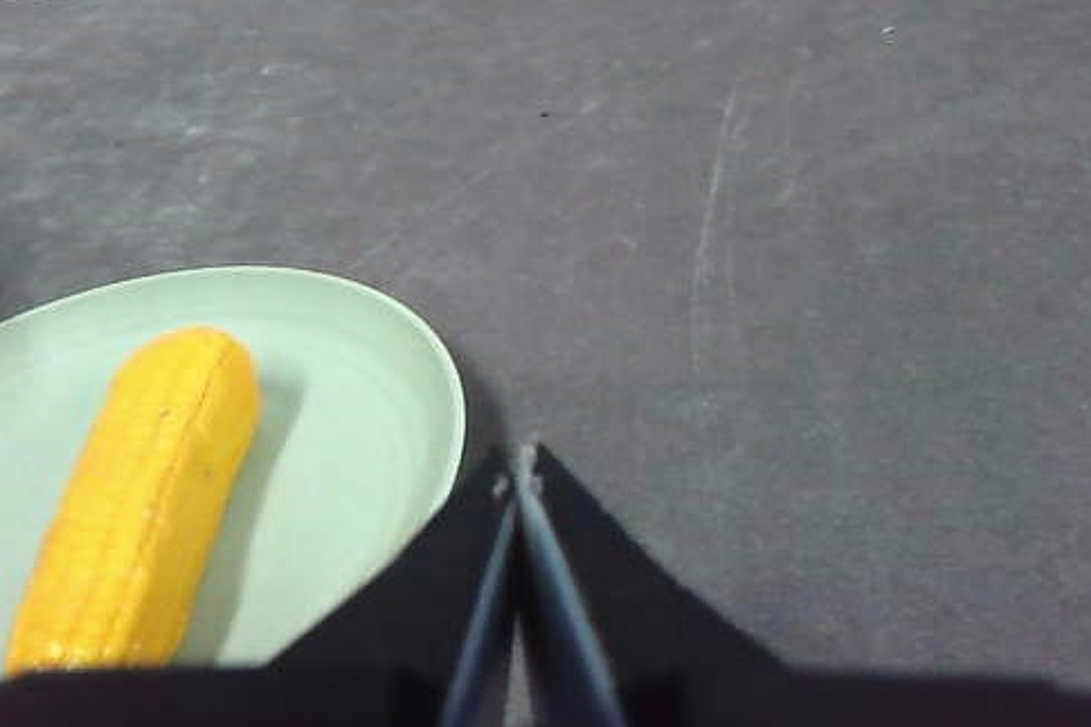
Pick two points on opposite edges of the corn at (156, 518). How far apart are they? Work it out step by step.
Physical size: about 4.0 cm
Edge pixels: (67, 484), (212, 539)
Apparent size = sqrt((212 - 67)^2 + (539 - 484)^2) = 155 px
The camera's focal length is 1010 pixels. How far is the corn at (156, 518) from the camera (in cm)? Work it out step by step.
Distance from the camera = focal length * physical size / apparent size = 1010 * 4.0 / 155 = 26.1 cm
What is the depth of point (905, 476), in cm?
28.9
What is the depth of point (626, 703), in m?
0.07
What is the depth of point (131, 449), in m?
0.27
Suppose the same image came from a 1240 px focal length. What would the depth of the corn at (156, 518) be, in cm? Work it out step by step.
Distance from the camera = focal length * physical size / apparent size = 1240 * 4.0 / 155 = 32.0 cm
